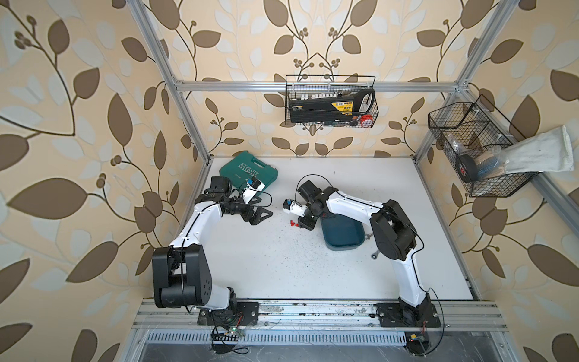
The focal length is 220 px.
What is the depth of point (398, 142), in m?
1.19
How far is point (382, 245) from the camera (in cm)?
56.0
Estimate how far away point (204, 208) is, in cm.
57.7
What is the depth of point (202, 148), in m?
1.20
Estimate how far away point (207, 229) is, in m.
0.54
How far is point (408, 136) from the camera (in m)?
1.16
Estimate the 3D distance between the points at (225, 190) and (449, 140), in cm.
79.8
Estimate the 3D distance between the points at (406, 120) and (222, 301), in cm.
107.7
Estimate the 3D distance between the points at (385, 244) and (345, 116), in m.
0.52
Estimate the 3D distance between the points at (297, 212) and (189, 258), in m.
0.48
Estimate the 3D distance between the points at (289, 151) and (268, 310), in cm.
77.1
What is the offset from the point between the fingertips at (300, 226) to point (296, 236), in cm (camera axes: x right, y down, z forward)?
-1.4, 4.0, -0.6
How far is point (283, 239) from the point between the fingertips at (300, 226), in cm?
8.9
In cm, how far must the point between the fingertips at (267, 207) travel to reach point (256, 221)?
10.2
